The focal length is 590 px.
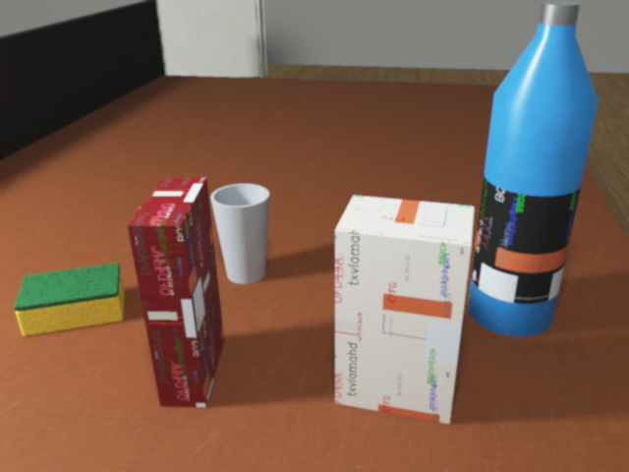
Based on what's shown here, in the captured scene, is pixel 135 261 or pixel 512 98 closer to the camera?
pixel 135 261

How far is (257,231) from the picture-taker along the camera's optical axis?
2.176 feet

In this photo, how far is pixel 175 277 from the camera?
454 millimetres

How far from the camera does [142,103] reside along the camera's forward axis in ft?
4.670

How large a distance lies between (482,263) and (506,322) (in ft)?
0.212

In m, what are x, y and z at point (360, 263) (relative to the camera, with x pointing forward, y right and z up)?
(0.445, 0.034, -0.020)

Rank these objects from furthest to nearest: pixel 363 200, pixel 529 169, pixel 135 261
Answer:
pixel 529 169
pixel 363 200
pixel 135 261

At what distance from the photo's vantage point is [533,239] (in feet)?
1.790

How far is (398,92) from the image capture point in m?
1.477

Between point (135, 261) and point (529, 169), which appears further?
point (529, 169)

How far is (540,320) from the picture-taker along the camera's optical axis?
59.1 centimetres

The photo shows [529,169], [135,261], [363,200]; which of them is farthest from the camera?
[529,169]

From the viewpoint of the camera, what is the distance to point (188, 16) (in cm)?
217.8

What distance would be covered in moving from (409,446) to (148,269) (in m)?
0.249

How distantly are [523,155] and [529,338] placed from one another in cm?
19.3

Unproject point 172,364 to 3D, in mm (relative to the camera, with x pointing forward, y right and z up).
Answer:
(494, -119, -107)

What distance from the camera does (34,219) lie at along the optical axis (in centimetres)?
85.8

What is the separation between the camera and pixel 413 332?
1.513 ft

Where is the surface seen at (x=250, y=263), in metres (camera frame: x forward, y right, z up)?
(0.679, -0.074, -0.031)

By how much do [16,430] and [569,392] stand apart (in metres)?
0.479

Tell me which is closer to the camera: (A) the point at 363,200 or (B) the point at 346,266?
(B) the point at 346,266

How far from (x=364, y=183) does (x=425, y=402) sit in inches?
20.52

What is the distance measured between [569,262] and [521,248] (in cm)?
21.3
